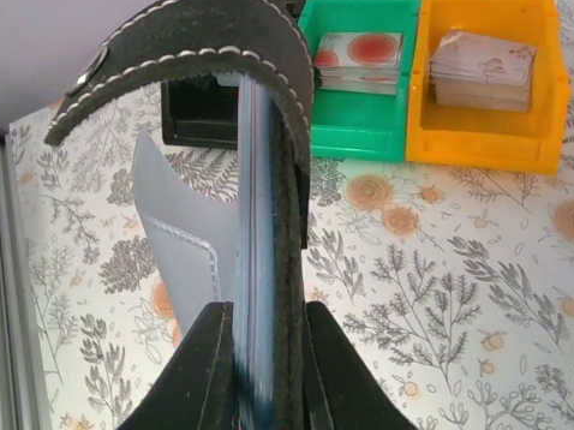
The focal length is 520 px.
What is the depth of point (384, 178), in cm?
47.8
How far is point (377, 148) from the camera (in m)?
0.46
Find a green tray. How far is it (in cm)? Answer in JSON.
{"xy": [356, 135], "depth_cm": 46.2}
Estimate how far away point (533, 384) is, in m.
0.34
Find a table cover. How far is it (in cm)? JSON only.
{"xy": [546, 300], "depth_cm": 37.3}
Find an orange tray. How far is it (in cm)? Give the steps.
Pixel: (459, 136)
Opposite edges: (411, 72), (568, 86)
Apparent span = sqrt((568 - 411)**2 + (86 - 72)**2) = 158 px
True span ~ 12.2 cm
Distance from the camera = focal length * true span / apparent span = 520 * 12.2 / 158 = 40.2 cm
